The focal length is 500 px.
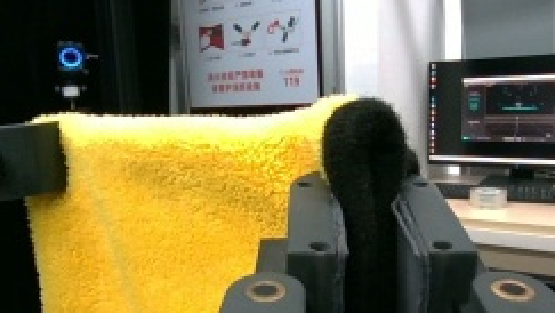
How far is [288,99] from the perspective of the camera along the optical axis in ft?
4.99

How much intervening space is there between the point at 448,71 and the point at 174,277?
1.67 meters

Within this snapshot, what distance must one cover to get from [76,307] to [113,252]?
0.03 m

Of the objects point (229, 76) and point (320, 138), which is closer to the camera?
point (320, 138)

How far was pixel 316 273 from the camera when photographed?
0.07 metres

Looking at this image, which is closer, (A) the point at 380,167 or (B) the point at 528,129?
(A) the point at 380,167

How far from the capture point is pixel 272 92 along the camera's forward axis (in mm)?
1549

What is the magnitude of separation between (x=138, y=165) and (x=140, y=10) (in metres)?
1.48

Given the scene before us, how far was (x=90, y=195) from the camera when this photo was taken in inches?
6.87

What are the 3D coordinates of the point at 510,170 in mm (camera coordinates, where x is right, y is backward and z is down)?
(811, -1669, 47)

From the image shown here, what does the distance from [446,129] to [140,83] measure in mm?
1023

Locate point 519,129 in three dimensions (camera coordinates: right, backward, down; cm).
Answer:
(78.3, -155.4, -8.9)

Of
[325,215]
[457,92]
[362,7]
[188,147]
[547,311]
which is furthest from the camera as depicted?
[457,92]

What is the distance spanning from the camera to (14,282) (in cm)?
154.3

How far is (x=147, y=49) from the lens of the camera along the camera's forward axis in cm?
154.9

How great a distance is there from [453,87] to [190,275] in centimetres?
166.6

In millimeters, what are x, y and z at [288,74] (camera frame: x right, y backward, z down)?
(37, -1509, -246)

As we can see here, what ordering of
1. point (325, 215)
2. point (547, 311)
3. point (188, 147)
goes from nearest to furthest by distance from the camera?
point (547, 311)
point (325, 215)
point (188, 147)

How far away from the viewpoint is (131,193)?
0.16m

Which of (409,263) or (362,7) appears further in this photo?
(362,7)

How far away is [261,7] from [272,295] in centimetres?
153.6

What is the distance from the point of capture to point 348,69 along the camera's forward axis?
1422mm

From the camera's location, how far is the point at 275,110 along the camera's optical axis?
155.6cm
